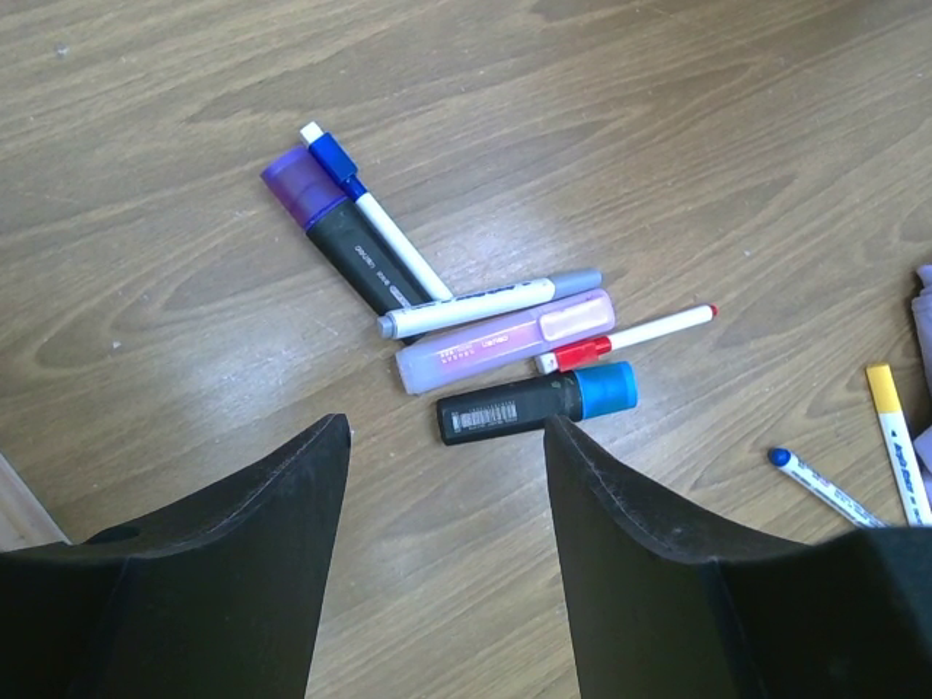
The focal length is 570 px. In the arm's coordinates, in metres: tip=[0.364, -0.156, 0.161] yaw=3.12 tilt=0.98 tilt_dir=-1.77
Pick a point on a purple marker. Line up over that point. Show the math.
Purple marker: at (447, 357)
Spot straight below the gripper: (389, 415)
Gap right in the image ≈ 0.026 m
Gap up in the image ≈ 0.029 m
Image right, in the arm's axes = (cos(yaw), sin(yaw)) = (cos(3.12), sin(3.12)) = (-1.000, 0.022)
Image up, in the arm's axes = (-sin(yaw), cos(yaw)) = (-0.022, -1.000)
Move = gap right · image right + gap up · image up = 0.026 · (-1.000, 0.022) + 0.029 · (-0.022, -1.000) = (-0.027, -0.028) m
Target = tip + move = (0.364, -0.156) + (-0.027, -0.028) = (0.337, -0.184) m
Distance to move = √((-0.027)² + (-0.028)²) = 0.039 m
Lined up to begin with (within 0.02 m)? 0.039 ≥ 0.02, so no
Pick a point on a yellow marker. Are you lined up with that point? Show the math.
Yellow marker: at (891, 418)
Spot straight below the gripper: (389, 415)
Gap right in the image ≈ 0.312 m
Gap up in the image ≈ -0.006 m
Image right, in the arm's axes = (cos(yaw), sin(yaw)) = (cos(3.12), sin(3.12)) = (-1.000, 0.022)
Image up, in the arm's axes = (-sin(yaw), cos(yaw)) = (-0.022, -1.000)
Move = gap right · image right + gap up · image up = 0.312 · (-1.000, 0.022) + (-0.006) · (-0.022, -1.000) = (-0.312, 0.013) m
Target = tip + move = (0.364, -0.156) + (-0.312, 0.013) = (0.052, -0.143) m
Distance to move = √((-0.312)² + 0.013²) = 0.312 m
Lined up (within 0.02 m)? 0.312 ≥ 0.02, so no
